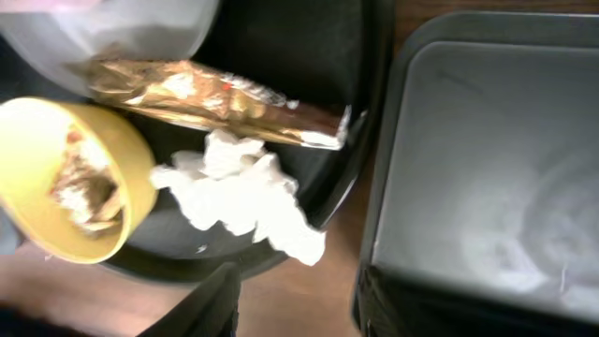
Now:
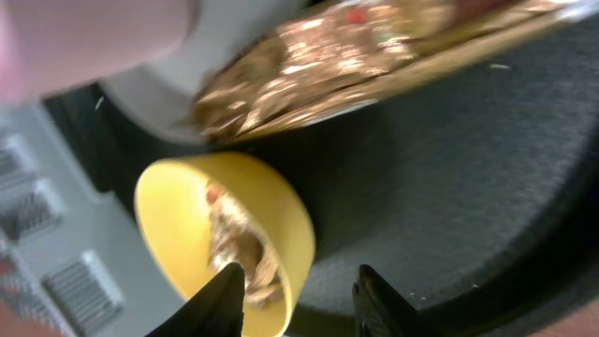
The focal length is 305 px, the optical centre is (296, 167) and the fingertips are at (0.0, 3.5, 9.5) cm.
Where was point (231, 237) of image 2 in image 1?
[83, 176]
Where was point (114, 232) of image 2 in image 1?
out of view
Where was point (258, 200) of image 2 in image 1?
[121, 157]
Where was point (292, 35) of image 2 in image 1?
[190, 72]
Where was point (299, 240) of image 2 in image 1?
[144, 193]
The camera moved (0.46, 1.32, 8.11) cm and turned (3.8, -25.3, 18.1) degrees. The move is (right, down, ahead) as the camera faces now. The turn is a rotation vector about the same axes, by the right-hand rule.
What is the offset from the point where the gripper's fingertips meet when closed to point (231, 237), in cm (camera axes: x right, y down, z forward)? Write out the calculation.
In image 1: (83, 176)
Lens distortion: small, but the parallax is too slight for a reliable depth
Estimated depth: about 19.1 cm
Right of the camera = (x - centre x) * depth / focal length = (231 - 296) * 19.1 / 305 = -4.1 cm
Down from the camera = (y - centre y) * depth / focal length = (237 - 167) * 19.1 / 305 = 4.4 cm
Offset = (right, down, depth) - fingertips = (-4.1, 4.4, 19.1) - (0.0, 3.5, 9.5) = (-4.1, 0.9, 9.6) cm
Would the fingertips close on that exact spot? no
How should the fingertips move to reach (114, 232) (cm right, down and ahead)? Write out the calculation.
In image 1: out of view, so can't triangulate
Estimated depth: about 27.8 cm
Right of the camera: about -16.8 cm
Down from the camera: about 6.0 cm
Offset = (right, down, depth) - fingertips = (-16.8, 6.0, 27.8) - (0.0, 3.5, 9.5) = (-16.8, 2.5, 18.3) cm
Would the fingertips close on that exact spot? no
